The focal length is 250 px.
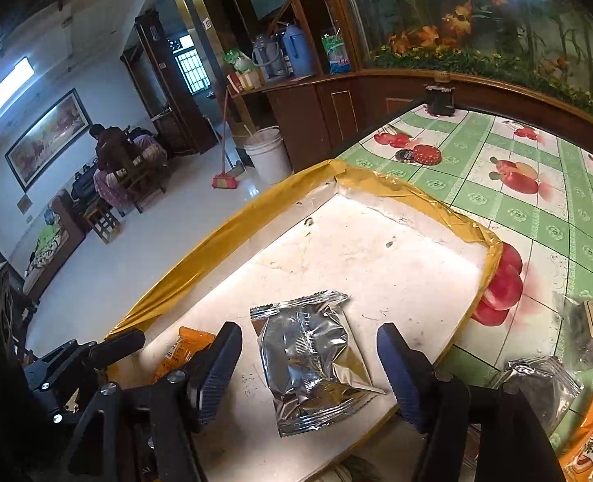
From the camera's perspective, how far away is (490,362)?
0.364ft

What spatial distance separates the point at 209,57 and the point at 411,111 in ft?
6.420

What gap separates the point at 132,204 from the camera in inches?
108.50

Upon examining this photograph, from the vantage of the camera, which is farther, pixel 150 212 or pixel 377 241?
pixel 150 212

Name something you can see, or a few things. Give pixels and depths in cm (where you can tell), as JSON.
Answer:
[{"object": "silver foil packet", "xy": [309, 364], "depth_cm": 13.1}, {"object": "green fruit-print tablecloth", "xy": [546, 209]}]

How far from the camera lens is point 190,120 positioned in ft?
10.107

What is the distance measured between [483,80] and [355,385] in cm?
119.6

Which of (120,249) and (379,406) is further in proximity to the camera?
(120,249)

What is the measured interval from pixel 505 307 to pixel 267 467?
7.78 inches

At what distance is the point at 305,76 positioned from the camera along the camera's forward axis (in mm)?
1272

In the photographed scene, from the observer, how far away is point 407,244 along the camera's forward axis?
0.198 meters

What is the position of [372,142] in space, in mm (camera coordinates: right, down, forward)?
(109, -147, 339)

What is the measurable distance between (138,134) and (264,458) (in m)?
4.763

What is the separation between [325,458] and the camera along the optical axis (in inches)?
4.10

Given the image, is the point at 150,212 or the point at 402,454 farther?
the point at 150,212

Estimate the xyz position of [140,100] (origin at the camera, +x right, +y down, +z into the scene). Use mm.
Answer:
(-2891, -2670, 3449)

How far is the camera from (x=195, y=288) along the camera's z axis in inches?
8.56

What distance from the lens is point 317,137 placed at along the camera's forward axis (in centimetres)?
142.9
